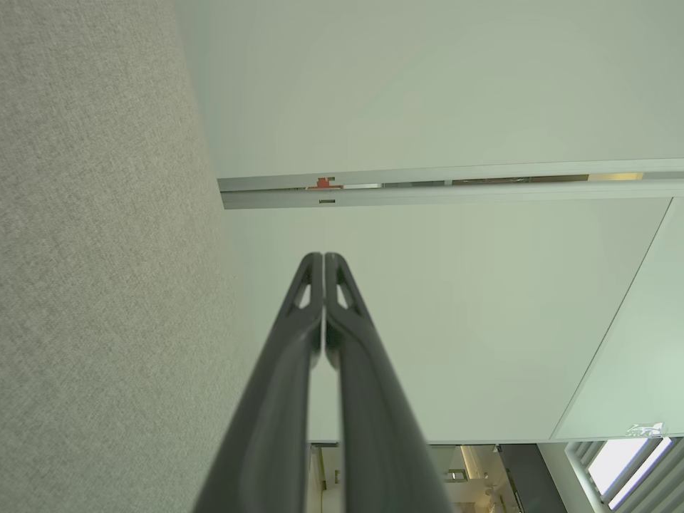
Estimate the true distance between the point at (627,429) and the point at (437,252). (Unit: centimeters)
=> Roughly 102 cm.
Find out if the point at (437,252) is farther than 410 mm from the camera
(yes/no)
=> Yes.
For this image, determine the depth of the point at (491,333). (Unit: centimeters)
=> Depth: 99 cm.
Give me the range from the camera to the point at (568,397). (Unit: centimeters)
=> Looks like 111 cm.
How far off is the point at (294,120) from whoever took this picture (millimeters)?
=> 657 mm or so.
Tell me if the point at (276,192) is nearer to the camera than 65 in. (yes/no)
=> Yes.
